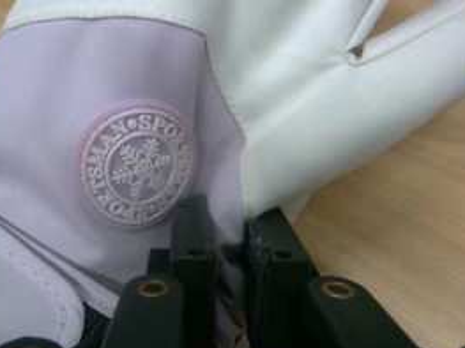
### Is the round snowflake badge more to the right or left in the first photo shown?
left

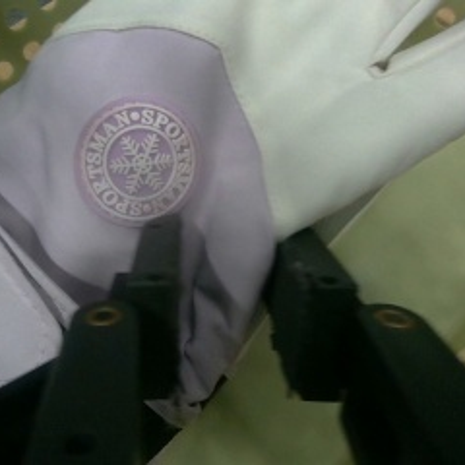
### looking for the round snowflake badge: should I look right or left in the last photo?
left

